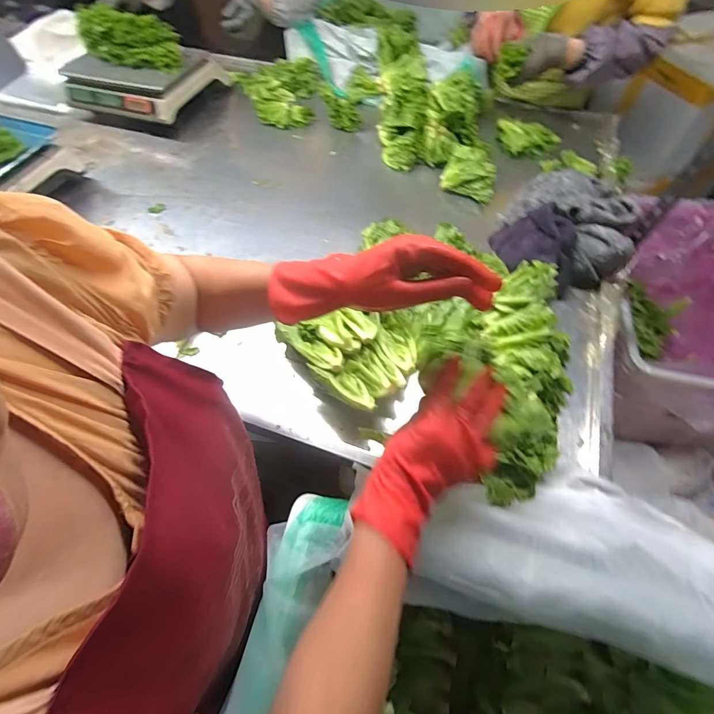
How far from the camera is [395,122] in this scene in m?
0.90

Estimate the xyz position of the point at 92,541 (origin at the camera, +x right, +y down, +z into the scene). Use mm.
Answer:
(-139, 97, 202)

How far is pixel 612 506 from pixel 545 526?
113mm

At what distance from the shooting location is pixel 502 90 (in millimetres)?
1038

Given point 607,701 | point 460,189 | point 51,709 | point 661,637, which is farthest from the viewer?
point 460,189

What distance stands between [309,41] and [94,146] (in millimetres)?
702

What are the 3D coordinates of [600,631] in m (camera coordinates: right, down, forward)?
(0.244, 0.275, 0.392)

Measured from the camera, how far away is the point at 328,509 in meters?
0.42

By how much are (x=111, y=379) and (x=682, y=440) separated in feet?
4.13

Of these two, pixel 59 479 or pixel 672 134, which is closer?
pixel 59 479

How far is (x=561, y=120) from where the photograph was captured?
3.321ft

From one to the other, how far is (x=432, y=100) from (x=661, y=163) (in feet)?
3.42

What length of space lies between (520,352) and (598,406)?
5.98 inches

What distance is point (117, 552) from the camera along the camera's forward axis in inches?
8.22

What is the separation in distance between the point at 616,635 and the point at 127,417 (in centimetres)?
48.8

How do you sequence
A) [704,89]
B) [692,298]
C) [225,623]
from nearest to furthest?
[225,623], [692,298], [704,89]

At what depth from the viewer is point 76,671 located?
0.550 feet

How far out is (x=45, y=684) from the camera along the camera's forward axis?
6.25 inches

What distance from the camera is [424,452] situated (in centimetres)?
35.1

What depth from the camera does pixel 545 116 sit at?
1.03 m

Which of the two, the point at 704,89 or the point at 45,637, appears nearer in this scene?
the point at 45,637

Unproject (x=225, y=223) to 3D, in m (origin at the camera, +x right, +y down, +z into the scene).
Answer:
(-0.286, -0.290, 0.826)

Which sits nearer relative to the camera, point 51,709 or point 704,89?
point 51,709
